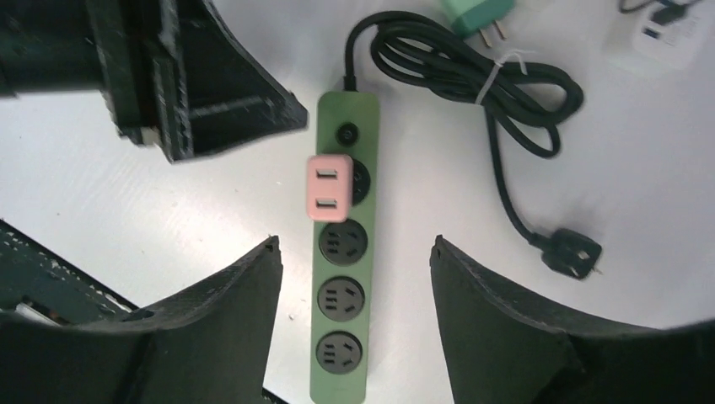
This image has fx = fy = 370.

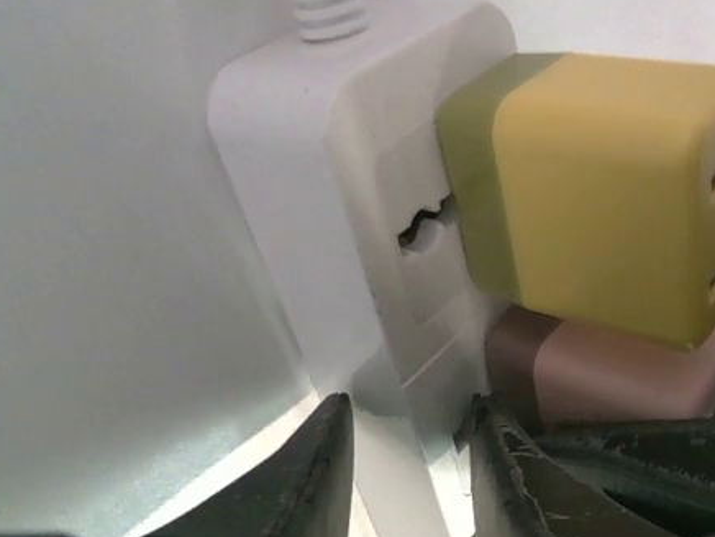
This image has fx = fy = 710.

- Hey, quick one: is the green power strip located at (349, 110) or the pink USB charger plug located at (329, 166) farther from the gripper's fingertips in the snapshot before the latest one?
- The green power strip
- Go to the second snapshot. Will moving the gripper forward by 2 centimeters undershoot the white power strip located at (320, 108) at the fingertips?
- Nope
